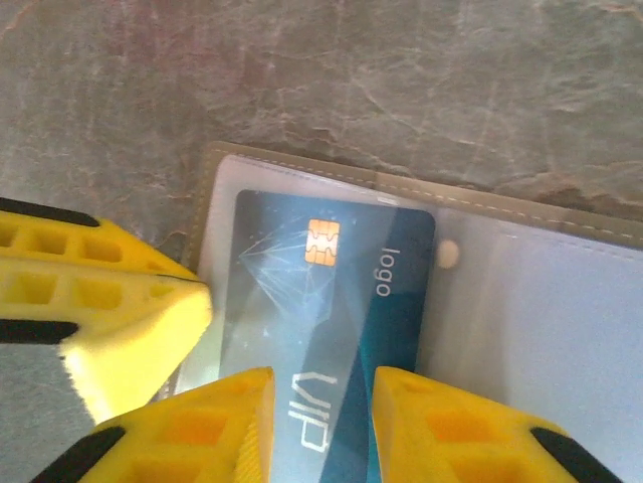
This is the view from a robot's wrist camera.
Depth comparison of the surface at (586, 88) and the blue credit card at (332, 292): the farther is the blue credit card at (332, 292).
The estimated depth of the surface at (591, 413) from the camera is 7 centimeters.
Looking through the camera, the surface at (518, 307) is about 8 centimeters away.
